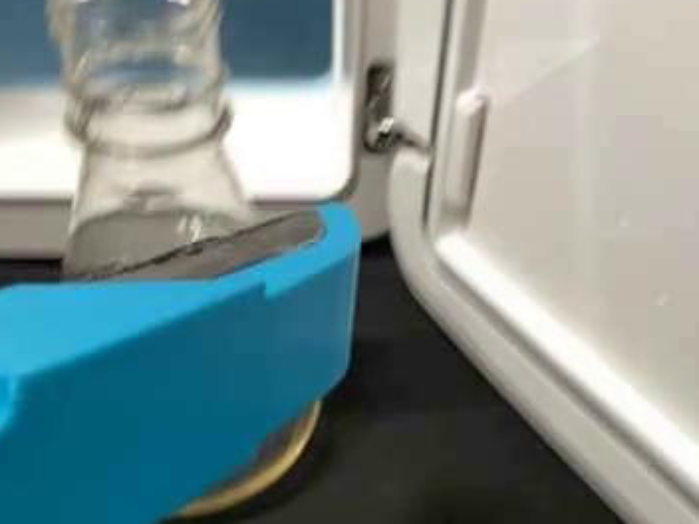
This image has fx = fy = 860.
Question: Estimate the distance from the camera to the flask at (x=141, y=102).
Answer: 8.0 inches

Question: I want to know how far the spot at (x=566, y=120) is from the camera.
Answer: 9.3 inches

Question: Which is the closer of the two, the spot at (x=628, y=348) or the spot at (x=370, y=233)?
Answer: the spot at (x=628, y=348)

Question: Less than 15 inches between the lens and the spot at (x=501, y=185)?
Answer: yes

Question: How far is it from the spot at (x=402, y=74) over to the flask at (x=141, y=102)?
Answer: 4.5 inches

